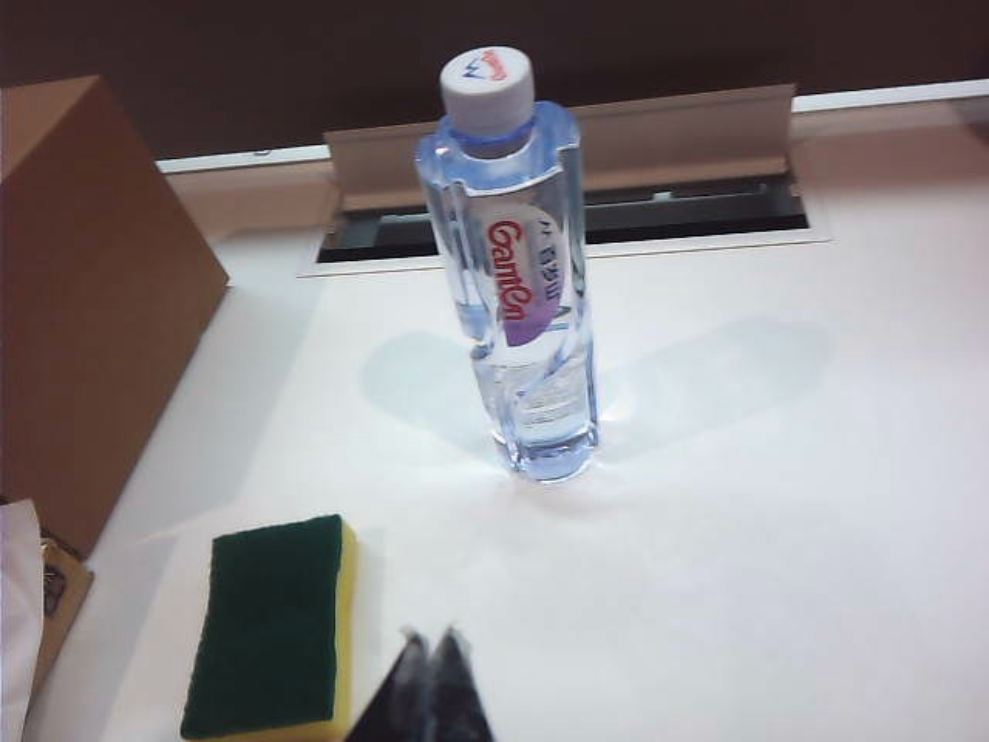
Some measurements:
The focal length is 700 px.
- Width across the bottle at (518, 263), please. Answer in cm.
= 5.8
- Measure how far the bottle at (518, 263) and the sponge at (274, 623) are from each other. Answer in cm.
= 21.4
